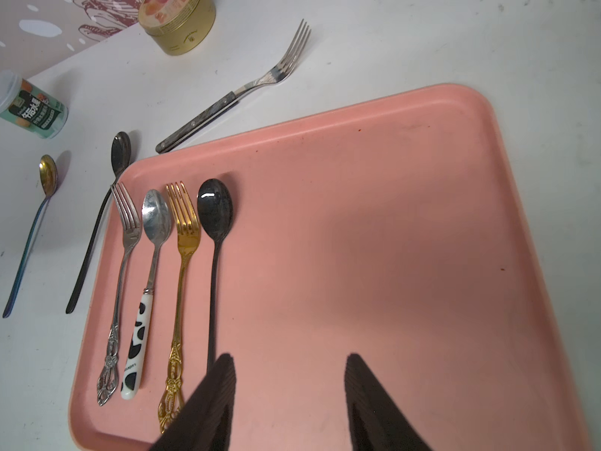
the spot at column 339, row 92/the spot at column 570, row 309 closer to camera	spot at column 570, row 309
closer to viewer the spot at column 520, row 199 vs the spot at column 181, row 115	spot at column 520, row 199
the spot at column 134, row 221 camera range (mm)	278
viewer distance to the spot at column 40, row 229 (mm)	338
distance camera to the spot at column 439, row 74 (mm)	229
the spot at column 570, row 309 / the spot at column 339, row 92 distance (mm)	231
